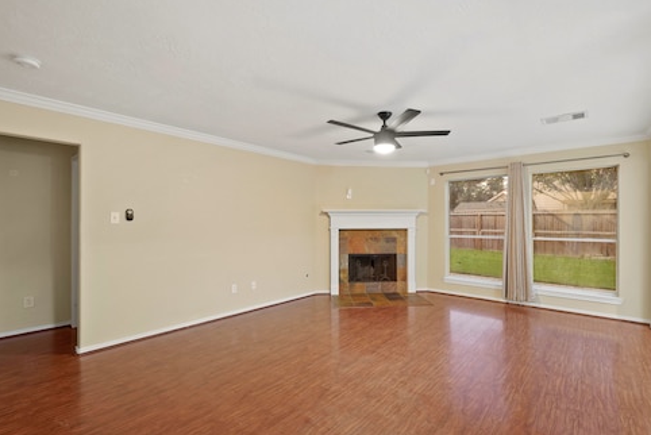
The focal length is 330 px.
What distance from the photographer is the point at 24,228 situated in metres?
4.13

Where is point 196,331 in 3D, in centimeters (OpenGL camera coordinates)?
(-155, -138, -410)

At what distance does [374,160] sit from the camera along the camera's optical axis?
19.7 feet

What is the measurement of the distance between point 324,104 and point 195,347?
285 centimetres

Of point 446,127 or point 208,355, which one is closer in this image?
point 208,355

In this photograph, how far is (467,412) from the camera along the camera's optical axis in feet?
7.53

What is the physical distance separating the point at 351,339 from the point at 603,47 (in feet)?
11.0

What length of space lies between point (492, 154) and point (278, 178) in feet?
11.6

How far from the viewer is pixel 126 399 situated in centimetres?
258

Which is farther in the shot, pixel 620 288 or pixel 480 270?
pixel 480 270

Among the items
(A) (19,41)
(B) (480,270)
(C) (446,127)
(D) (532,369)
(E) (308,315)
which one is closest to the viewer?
(A) (19,41)

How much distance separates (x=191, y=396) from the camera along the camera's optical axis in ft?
8.56

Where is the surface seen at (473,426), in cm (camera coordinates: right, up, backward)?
(98, -138, -214)

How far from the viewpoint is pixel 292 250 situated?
5660 millimetres

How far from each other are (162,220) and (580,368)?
15.1 feet

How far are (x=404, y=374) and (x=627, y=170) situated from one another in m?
4.11

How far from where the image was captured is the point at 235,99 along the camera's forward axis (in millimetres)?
3130

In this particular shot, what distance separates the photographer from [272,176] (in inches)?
209

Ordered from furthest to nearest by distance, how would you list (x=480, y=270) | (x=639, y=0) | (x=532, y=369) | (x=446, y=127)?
1. (x=480, y=270)
2. (x=446, y=127)
3. (x=532, y=369)
4. (x=639, y=0)

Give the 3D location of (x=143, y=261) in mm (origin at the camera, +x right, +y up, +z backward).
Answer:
(-2053, -501, -3880)

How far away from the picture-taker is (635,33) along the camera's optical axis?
194 cm

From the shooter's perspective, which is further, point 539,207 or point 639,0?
point 539,207

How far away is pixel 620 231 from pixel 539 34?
3.79 meters
